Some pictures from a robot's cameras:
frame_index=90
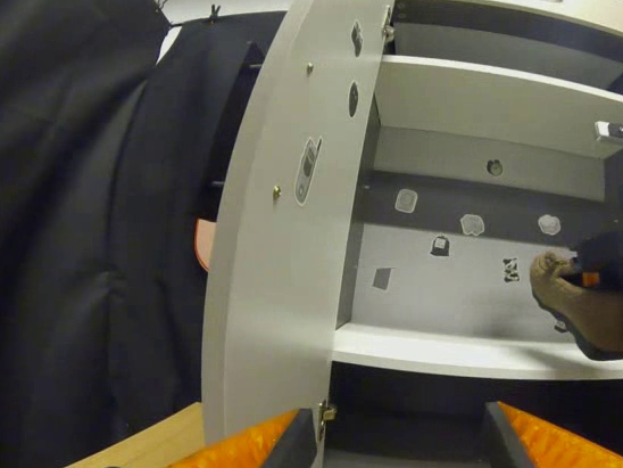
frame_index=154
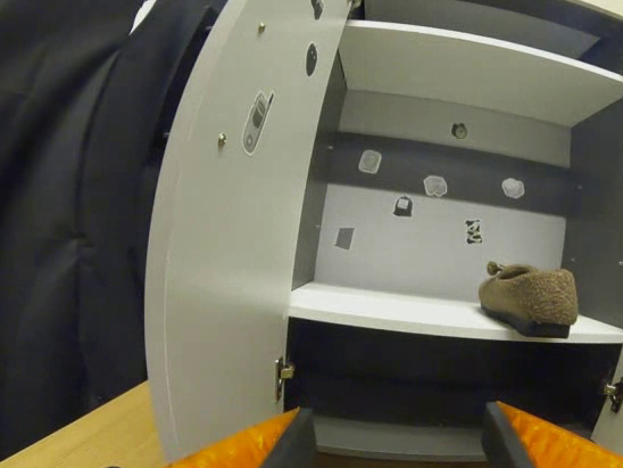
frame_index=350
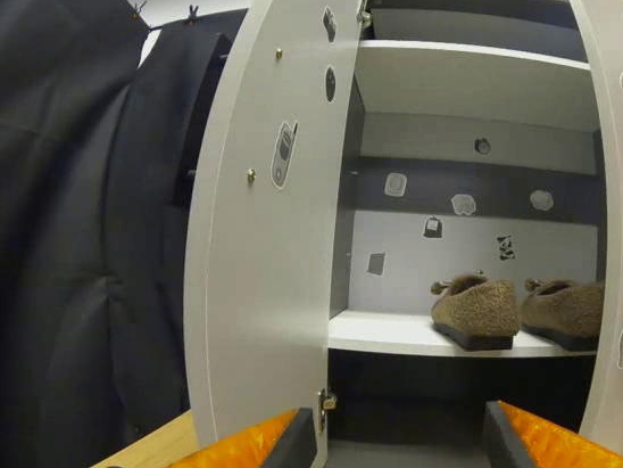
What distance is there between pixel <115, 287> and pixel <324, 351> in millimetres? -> ~683 millimeters.
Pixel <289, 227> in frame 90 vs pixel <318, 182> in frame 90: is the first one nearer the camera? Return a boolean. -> True
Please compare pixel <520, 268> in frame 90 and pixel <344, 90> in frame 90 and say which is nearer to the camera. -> Pixel <344, 90> in frame 90.
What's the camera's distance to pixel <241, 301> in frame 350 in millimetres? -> ~209 millimeters.
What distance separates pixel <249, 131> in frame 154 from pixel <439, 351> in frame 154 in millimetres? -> ~612 millimeters.
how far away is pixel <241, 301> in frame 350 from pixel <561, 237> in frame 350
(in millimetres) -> ~652 millimeters.
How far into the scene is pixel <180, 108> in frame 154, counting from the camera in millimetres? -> ~192 millimeters.
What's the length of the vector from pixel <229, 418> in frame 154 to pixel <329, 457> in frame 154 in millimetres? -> ~381 millimeters.
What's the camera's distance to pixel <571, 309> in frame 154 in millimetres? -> ~320 millimeters.
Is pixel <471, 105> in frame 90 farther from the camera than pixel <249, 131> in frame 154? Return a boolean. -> True
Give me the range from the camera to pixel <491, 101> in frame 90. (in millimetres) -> ~508 millimeters.
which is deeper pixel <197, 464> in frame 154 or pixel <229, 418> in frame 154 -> Pixel <229, 418> in frame 154.
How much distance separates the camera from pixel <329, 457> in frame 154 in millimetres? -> ~524 millimeters.
